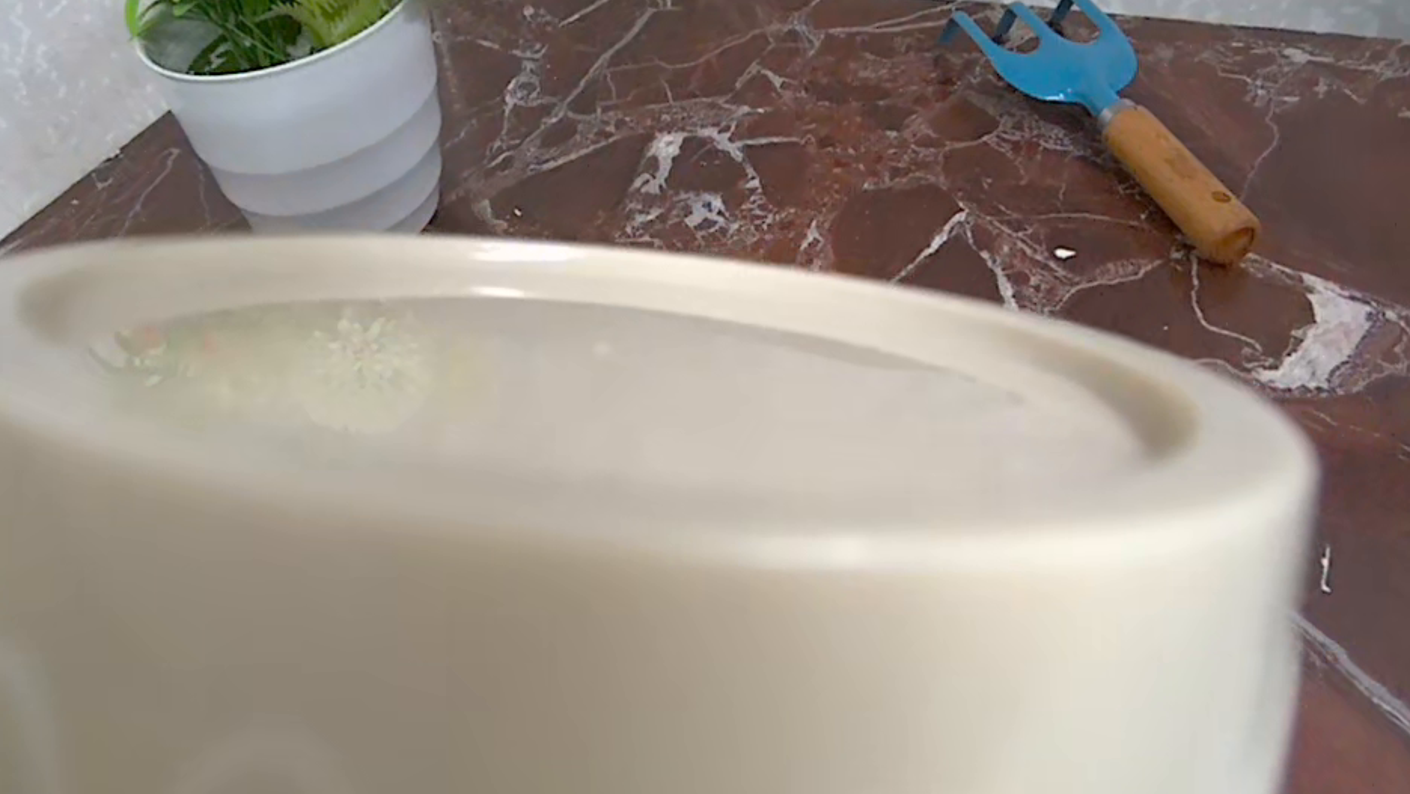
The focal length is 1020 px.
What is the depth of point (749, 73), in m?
0.578
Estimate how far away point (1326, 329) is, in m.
0.385
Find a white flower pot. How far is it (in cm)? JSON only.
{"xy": [314, 136], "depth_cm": 43.3}
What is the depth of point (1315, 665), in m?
0.296
